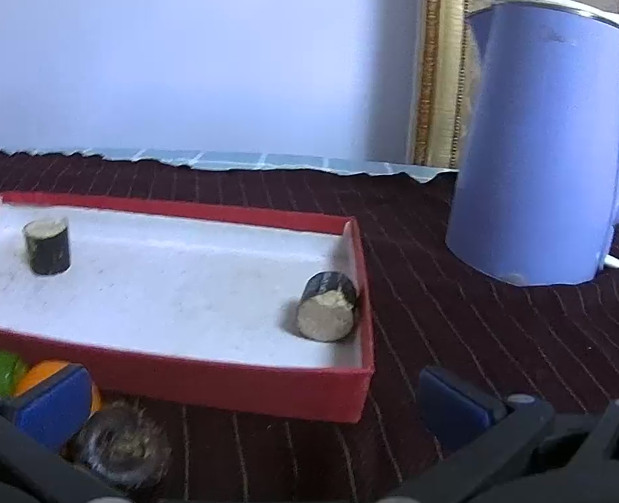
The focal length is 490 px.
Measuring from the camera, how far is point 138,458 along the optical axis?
0.168 metres

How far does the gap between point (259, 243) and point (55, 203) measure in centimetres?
18.3

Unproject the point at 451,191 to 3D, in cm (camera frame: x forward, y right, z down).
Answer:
(58.3, 17.5, -7.2)

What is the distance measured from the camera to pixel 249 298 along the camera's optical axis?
1.067ft

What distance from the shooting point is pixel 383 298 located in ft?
1.132

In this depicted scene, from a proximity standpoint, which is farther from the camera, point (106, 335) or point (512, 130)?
point (512, 130)

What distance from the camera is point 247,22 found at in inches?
33.93

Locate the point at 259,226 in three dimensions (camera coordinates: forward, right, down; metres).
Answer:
(0.388, -0.040, -0.020)

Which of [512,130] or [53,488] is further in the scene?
[512,130]

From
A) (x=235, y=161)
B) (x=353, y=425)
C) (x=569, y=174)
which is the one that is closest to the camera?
(x=353, y=425)

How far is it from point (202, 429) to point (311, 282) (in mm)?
113

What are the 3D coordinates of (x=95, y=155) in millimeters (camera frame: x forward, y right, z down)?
(630, -296, -134)

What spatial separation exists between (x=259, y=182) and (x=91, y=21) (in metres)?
0.650

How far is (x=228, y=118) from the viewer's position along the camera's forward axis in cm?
94.3

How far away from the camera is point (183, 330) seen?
28.6cm

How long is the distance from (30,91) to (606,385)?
1.177 metres

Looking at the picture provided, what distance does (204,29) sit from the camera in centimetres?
87.6

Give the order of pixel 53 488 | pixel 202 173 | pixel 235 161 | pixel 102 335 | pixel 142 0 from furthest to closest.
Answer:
pixel 142 0, pixel 235 161, pixel 202 173, pixel 102 335, pixel 53 488

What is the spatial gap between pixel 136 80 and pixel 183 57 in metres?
0.114

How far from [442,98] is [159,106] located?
22.05 inches

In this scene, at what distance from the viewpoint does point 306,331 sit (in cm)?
28.6

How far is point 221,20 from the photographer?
2.839 ft

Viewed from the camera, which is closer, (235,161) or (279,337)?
(279,337)
